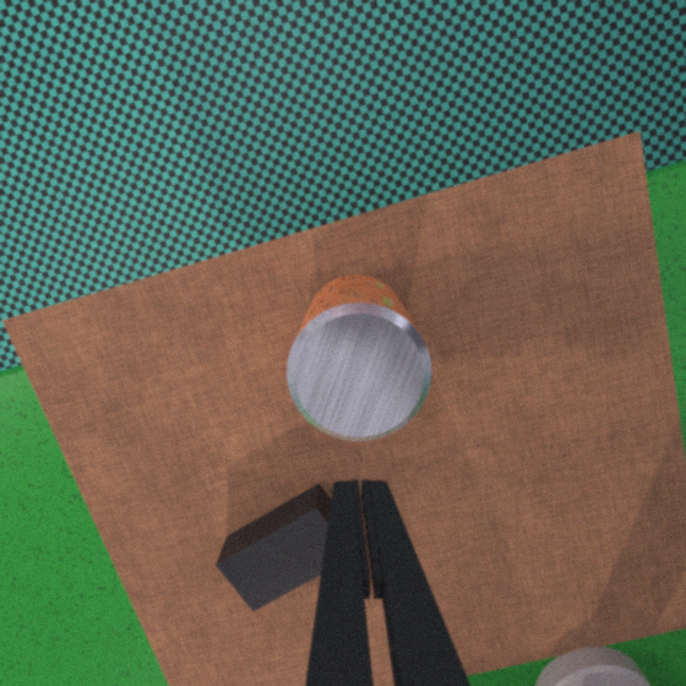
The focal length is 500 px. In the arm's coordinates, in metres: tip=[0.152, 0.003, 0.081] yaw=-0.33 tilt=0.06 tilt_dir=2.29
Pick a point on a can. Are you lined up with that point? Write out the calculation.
Can: at (358, 361)
Where the gripper would land: (356, 381)
Gap right in the picture ≈ 0.001 m
Gap up in the picture ≈ 0.010 m
Picture right, in the arm's axes = (cos(yaw), sin(yaw)) = (cos(-0.33), sin(-0.33)) = (0.946, -0.324)
Picture up, in the arm's axes = (-sin(yaw), cos(yaw)) = (0.324, 0.946)
Move = gap right · picture right + gap up · picture up = 0.001 · (0.946, -0.324) + 0.010 · (0.324, 0.946) = (0.004, 0.009) m
Goal = tip + move = (0.152, 0.003) + (0.004, 0.009) = (0.156, 0.012) m
Distance to move = √(0.004² + 0.009²) = 0.010 m
Lined up (within 0.02 m)? 0.010 < 0.02, so yes
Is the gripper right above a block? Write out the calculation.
Block: at (277, 549)
Where the gripper would land: (356, 381)
Gap right in the picture ≈ -0.050 m
Gap up in the picture ≈ -0.153 m
Picture right, in the arm's axes = (cos(yaw), sin(yaw)) = (cos(-0.33), sin(-0.33)) = (0.946, -0.324)
Picture up, in the arm's axes = (-sin(yaw), cos(yaw)) = (0.324, 0.946)
Move = gap right · picture right + gap up · picture up = -0.050 · (0.946, -0.324) + (-0.153) · (0.324, 0.946) = (-0.097, -0.129) m
Goal = tip + move = (0.152, 0.003) + (-0.097, -0.129) = (0.055, -0.126) m
Distance to move = √((-0.097)² + (-0.129)²) = 0.161 m
Lined up (within 0.02 m)? 0.161 ≥ 0.02, so no
